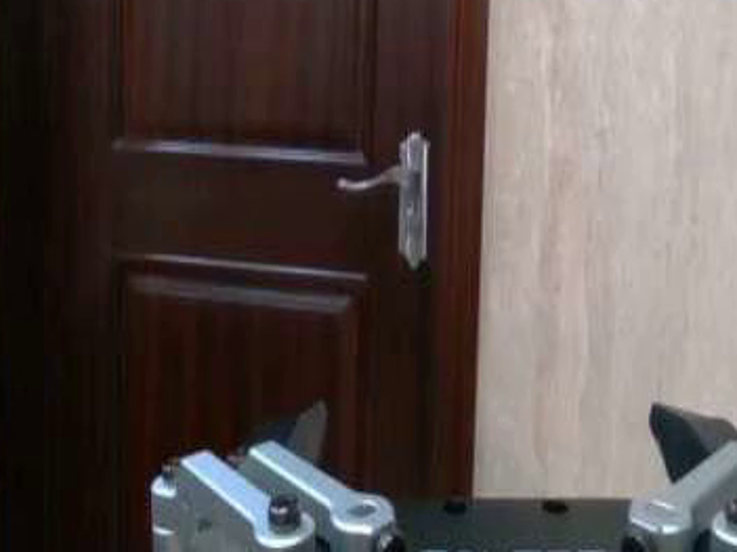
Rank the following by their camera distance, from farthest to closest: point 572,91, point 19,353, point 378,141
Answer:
point 19,353
point 378,141
point 572,91

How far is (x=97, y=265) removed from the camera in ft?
3.880

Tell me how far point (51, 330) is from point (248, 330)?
35.1 cm

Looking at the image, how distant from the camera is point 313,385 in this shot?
3.599ft

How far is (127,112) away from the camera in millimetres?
1142

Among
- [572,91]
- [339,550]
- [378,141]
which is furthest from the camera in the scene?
[378,141]

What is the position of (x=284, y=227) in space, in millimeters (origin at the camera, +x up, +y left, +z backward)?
(59, 126, -1085)

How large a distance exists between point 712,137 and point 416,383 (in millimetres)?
500

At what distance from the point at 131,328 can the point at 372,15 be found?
0.553 meters

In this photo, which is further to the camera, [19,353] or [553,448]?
[19,353]

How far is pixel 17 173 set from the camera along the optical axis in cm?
113.9

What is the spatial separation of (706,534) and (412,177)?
882 mm

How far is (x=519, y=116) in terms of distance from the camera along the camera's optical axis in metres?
0.869

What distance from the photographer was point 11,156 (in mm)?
1128

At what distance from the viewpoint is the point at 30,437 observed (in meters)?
1.213

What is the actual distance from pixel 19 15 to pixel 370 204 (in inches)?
23.43

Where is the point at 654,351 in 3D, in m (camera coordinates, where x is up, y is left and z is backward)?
(-0.074, -0.373, -0.856)

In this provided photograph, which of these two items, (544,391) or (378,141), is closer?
(544,391)

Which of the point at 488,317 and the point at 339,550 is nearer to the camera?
the point at 339,550

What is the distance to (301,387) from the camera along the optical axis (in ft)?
3.627

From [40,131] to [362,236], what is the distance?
0.554m

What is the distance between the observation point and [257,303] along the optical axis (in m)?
1.112

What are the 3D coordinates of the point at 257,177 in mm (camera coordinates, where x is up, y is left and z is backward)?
(118, 169, -1090)
